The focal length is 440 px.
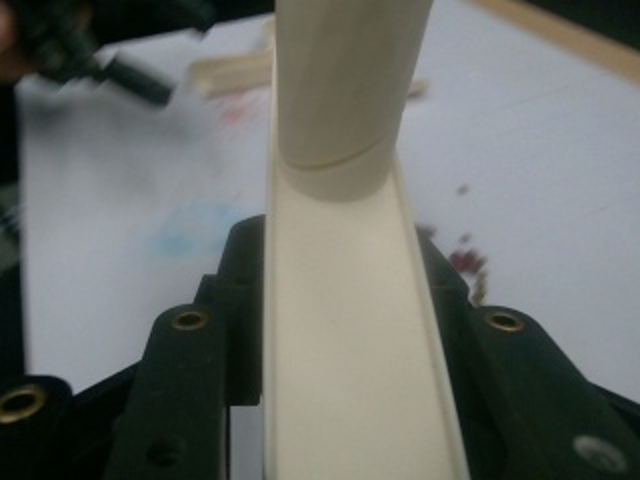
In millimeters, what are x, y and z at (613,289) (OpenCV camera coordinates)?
(157, 26, 245)

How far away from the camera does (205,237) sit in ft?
0.866

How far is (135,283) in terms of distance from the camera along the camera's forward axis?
0.786ft

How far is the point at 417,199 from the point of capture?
11.43 inches

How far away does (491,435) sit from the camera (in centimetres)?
6.4

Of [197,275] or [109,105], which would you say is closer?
[197,275]

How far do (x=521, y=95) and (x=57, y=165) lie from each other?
1.246 ft

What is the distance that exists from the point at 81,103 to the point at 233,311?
37.2 cm

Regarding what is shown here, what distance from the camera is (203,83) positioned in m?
0.380

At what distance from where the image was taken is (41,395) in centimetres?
5.8

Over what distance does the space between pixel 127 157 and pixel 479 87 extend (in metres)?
0.301

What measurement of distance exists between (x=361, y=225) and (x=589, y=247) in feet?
0.754

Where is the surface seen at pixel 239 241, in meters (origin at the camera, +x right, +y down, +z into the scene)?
(-0.018, 0.000, 0.095)

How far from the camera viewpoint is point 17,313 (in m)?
0.290

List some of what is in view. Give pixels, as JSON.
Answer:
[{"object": "handle", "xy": [347, 81]}]

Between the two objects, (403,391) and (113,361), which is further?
(113,361)

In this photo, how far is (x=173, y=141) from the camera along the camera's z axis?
0.330m

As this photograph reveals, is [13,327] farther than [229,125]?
No
